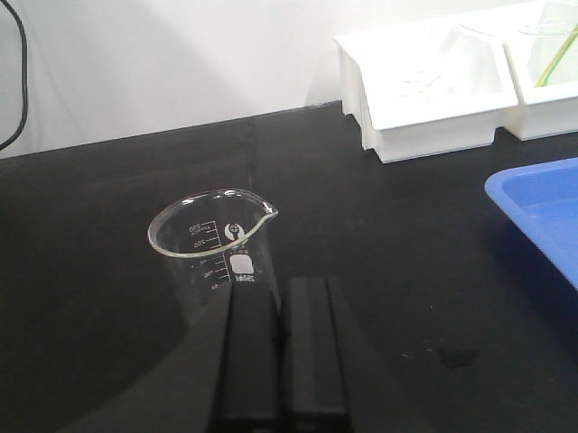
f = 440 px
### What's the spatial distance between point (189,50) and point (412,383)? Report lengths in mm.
From point (189,50) to point (412,383) it is 606 mm.

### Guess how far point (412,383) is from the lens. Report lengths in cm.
Relative to the camera, point (412,383) sits at a depth of 27.5 cm.

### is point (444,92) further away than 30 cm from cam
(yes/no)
Yes

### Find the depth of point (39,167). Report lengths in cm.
Measured from the camera, point (39,167) is 69.8 cm away.

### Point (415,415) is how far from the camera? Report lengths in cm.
From the viewpoint of this photo, point (415,415) is 6.7 cm away.

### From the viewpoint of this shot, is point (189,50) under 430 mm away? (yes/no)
No

